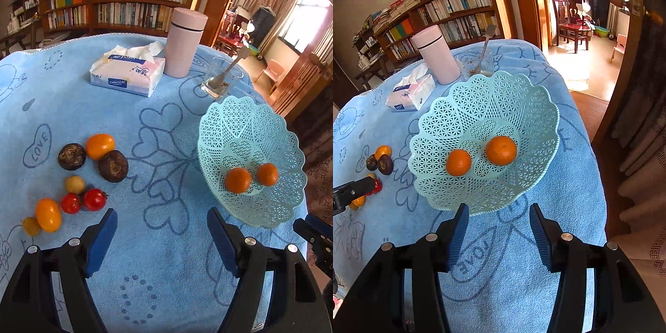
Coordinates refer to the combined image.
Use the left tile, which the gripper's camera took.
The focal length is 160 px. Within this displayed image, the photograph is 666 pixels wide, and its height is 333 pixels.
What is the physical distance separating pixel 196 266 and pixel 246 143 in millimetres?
223

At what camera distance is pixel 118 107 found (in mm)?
247

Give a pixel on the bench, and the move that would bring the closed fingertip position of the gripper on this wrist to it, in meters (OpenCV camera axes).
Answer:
(163, 243), offset (0.001, 0.062, 0.055)

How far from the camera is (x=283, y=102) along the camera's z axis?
2.512 ft

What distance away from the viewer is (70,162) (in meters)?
0.18

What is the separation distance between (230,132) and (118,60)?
239 millimetres

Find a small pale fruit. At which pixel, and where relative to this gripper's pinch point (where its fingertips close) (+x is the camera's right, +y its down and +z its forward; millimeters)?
(75, 184), offset (-110, -15, 43)

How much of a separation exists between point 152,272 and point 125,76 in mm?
300

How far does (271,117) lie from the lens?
236 millimetres

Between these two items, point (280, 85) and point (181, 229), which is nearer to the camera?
point (181, 229)

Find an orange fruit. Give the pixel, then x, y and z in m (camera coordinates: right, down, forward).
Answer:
[48, 214], at (-0.141, 0.057, 0.142)

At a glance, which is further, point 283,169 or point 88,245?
point 283,169

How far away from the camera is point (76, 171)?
0.20 metres

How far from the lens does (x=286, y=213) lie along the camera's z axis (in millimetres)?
184

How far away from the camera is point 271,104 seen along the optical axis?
45.62 inches

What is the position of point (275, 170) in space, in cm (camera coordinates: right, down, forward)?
(17.7, 0.6, 21.3)

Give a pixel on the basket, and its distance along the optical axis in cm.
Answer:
(276, 143), 24.7 cm

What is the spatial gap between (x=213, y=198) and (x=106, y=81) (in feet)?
0.88

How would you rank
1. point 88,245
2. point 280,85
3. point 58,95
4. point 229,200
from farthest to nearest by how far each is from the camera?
point 280,85, point 58,95, point 229,200, point 88,245

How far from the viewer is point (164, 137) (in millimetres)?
240

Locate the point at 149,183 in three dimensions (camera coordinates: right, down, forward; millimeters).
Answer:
(-23, 23, 211)
